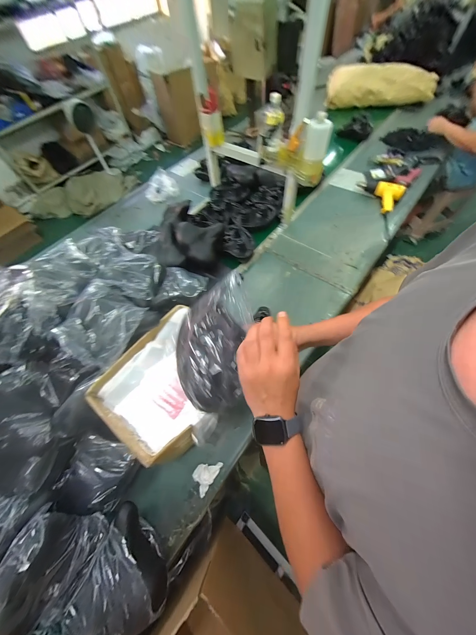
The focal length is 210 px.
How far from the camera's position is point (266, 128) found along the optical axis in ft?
3.063

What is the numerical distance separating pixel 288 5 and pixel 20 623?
2818 mm

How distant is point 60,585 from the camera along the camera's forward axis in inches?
20.29

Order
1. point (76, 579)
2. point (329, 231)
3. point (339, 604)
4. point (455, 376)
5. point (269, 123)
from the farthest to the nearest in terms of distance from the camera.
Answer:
point (329, 231) → point (269, 123) → point (76, 579) → point (339, 604) → point (455, 376)

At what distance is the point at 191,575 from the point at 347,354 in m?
0.923

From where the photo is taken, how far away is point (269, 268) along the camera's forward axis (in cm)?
113.1

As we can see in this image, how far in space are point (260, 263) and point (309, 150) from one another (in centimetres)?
52.2

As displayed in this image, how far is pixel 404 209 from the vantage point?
1.282 meters

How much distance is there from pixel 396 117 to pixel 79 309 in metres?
2.809

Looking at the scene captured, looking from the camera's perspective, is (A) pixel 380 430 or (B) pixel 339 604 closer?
(A) pixel 380 430

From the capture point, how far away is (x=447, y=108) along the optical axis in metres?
1.749

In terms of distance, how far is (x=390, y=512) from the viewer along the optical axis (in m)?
0.161

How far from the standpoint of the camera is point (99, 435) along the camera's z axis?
70.0 centimetres

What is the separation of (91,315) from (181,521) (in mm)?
703

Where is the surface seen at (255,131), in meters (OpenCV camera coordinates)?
(0.149, -1.544, 1.780)

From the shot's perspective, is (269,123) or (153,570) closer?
(153,570)

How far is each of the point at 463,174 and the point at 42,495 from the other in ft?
10.339

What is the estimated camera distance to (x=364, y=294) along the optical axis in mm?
1496

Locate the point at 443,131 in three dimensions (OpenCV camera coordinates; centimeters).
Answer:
(153.0, -138.0, 159.0)

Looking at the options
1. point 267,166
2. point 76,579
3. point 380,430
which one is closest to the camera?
point 380,430

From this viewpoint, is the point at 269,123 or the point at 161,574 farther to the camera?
the point at 269,123

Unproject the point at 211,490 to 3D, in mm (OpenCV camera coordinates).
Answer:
(-84, 555, 684)

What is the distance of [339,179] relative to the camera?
1416mm
